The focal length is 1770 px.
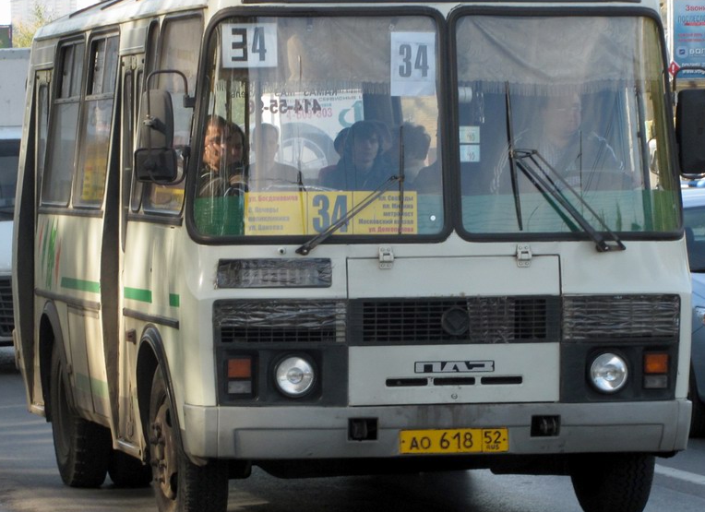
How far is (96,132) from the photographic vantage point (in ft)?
29.0

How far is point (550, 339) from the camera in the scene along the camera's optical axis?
281 inches

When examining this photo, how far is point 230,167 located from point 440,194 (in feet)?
2.80

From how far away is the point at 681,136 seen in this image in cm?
754

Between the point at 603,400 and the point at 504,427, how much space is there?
426 millimetres

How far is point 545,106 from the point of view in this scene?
7.26 meters

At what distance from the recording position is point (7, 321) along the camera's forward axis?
1572 centimetres

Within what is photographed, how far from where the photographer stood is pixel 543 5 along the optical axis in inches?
287

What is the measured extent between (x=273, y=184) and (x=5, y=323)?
9125mm

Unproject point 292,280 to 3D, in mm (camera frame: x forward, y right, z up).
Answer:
(7026, -236, -99)

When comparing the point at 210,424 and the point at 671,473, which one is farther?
the point at 671,473

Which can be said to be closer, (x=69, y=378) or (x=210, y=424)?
(x=210, y=424)

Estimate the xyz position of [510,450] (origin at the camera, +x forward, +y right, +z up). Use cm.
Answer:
(713, 64, -78)

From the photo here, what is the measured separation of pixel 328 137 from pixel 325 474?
4.70 ft

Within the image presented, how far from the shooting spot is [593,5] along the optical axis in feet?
24.0

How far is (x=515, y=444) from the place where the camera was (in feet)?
23.4

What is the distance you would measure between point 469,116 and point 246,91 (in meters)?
0.91

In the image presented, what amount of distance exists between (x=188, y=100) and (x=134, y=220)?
0.95m

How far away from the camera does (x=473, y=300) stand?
710 cm

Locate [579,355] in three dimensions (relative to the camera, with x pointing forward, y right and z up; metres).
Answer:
(7.16, 0.92, -0.40)

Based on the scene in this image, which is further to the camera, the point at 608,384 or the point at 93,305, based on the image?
the point at 93,305
